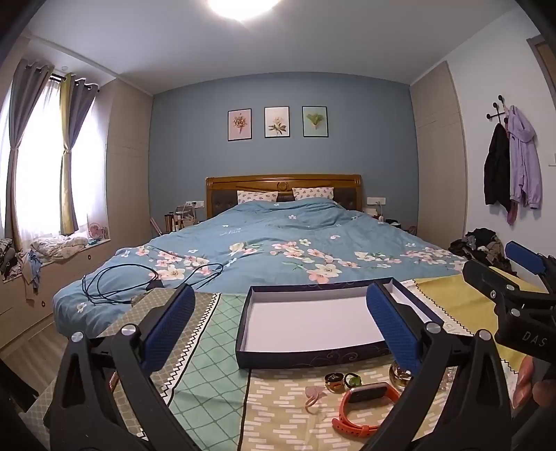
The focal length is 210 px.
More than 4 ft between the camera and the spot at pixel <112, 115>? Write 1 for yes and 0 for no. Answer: 1
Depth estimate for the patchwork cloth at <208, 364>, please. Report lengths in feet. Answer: 0.7
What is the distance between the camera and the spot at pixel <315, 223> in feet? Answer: 5.7
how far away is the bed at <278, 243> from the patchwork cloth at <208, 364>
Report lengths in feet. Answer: 2.5
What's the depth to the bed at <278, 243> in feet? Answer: 3.2
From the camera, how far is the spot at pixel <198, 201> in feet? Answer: 8.3
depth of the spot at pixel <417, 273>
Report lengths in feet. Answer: 2.1
